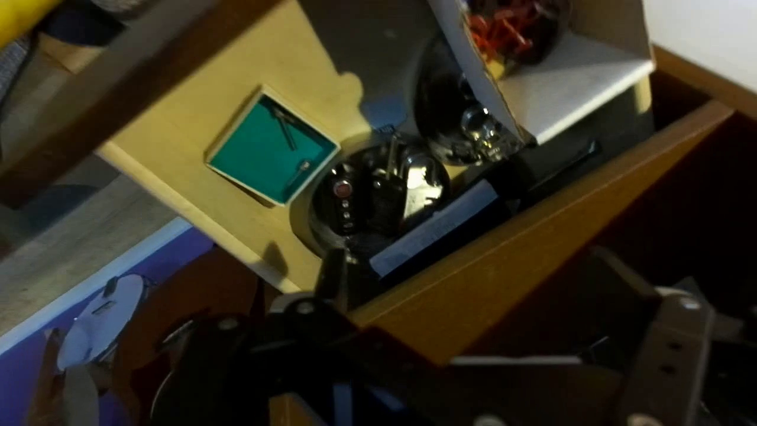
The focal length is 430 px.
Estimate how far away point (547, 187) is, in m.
0.412
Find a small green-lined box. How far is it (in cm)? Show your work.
Location: (272, 150)
Opposite edges: (244, 188), (299, 116)
Size in the image = sqrt((299 - 244)^2 + (188 - 116)^2) = 91 px
Actual size: about 7.1 cm
Depth = focal length * actual size / size in the image = 430 * 7.1 / 91 = 33.5 cm
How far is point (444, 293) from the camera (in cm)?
30.2
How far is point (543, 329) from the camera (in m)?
0.366
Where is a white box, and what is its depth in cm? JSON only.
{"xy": [574, 89], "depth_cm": 26.8}
